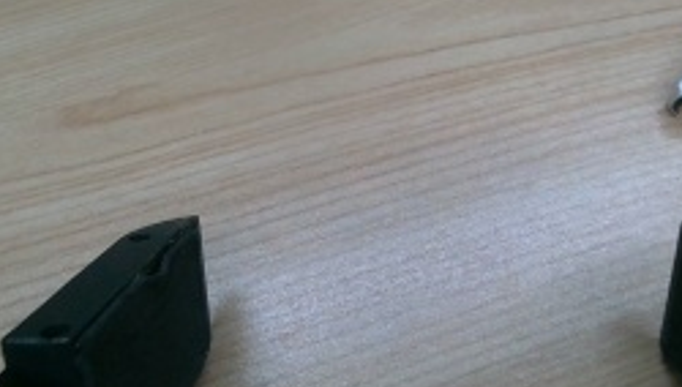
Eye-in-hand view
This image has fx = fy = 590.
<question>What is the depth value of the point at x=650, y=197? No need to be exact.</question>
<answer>4 inches, roughly.</answer>
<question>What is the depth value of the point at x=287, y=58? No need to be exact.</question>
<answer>5 inches, roughly.</answer>
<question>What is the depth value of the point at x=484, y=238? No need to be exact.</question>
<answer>4 inches, roughly.</answer>
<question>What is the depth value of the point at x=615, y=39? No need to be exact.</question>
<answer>5 inches, roughly.</answer>
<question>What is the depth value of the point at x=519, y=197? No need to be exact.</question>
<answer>4 inches, roughly.</answer>
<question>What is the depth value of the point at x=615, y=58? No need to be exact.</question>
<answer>5 inches, roughly.</answer>
